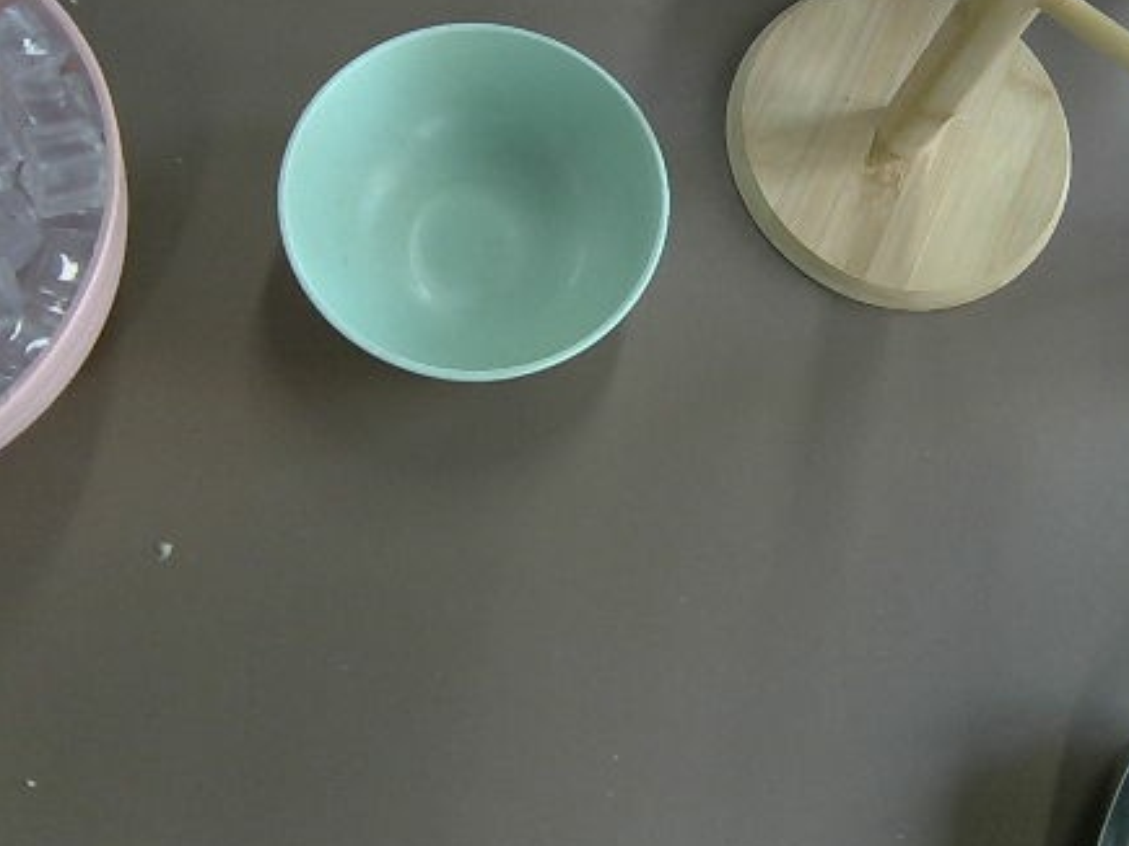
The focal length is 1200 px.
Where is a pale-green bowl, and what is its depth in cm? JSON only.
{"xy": [473, 180], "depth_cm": 46.8}
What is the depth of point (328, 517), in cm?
43.2
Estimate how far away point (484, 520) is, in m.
0.440
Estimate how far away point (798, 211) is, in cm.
48.7
